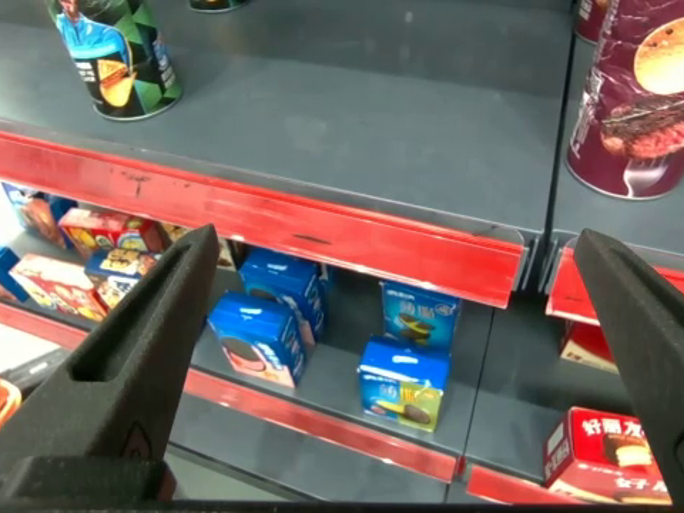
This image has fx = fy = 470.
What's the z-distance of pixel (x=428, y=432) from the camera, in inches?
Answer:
23.2 inches
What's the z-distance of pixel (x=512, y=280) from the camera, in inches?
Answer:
10.6 inches
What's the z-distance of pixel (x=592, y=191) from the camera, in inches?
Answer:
10.9 inches
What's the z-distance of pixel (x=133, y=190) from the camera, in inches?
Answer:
13.6 inches
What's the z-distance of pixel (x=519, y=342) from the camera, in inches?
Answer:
25.6 inches
